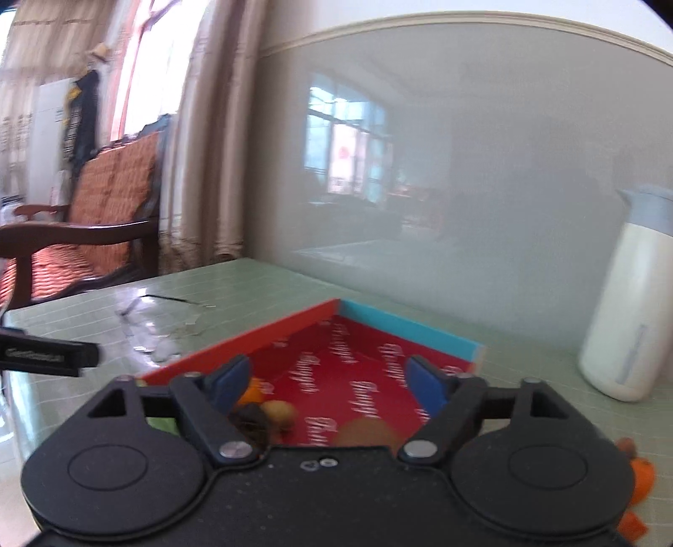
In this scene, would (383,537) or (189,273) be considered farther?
(189,273)

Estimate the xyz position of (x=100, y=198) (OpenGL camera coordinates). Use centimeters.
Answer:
(-98.4, 37.7, -104.1)

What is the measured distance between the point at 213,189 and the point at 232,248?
151 mm

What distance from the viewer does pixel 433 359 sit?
0.295 m

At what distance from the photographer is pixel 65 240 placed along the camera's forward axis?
1.694 feet

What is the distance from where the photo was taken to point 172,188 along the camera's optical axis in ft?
2.119

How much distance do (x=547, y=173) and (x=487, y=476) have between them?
1.578 feet

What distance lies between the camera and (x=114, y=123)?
135.6 centimetres

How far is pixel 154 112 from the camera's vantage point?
3.936 ft

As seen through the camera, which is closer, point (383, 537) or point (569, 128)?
point (383, 537)

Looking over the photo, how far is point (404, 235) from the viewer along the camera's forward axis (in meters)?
0.528

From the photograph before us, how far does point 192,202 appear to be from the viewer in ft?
2.138

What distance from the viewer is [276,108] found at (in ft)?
2.101

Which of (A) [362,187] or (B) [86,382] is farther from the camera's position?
(A) [362,187]

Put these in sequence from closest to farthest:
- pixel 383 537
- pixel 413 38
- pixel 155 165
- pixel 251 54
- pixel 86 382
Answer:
1. pixel 383 537
2. pixel 86 382
3. pixel 413 38
4. pixel 251 54
5. pixel 155 165

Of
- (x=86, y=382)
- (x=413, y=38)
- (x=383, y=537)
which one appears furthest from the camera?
(x=413, y=38)

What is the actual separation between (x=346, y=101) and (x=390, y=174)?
7.15 inches

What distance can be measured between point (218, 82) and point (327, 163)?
1.141 ft

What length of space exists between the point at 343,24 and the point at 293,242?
1.690 feet

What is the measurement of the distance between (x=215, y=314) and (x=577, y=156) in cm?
57.4

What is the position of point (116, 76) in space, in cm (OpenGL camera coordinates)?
(-132.6, 130.6, -127.2)

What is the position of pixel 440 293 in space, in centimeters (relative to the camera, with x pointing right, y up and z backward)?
(18.5, -1.1, -50.6)

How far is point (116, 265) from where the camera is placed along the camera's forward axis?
31.97 inches
